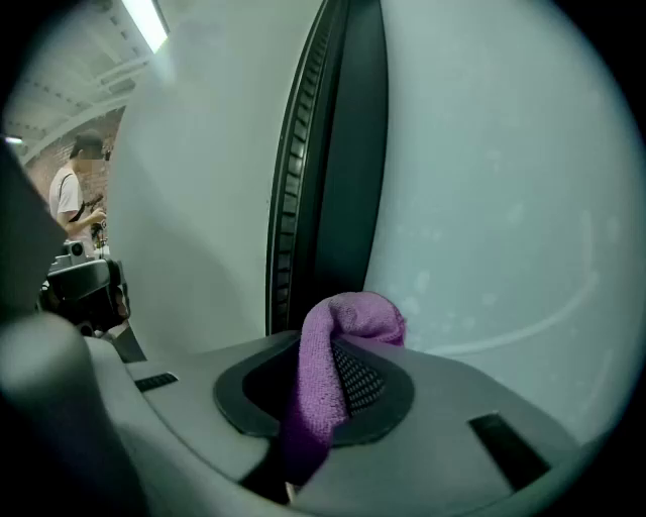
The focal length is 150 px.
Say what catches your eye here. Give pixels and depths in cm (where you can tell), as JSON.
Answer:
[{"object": "person", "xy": [76, 197]}, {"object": "cloth", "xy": [320, 369], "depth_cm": 7.9}]

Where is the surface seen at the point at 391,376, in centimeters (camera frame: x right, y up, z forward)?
(2.8, -4.9, 5.1)

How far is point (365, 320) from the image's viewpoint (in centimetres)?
11.1

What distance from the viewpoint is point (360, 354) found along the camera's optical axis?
72 mm

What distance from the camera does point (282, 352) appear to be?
7.6 centimetres

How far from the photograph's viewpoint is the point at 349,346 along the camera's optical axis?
82 mm

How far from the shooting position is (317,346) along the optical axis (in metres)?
0.090

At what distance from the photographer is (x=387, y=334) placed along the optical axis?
0.113m

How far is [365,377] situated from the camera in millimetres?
61

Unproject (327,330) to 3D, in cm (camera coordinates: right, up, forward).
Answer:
(0.2, -5.0, 9.8)

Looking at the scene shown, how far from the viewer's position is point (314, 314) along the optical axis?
105 millimetres
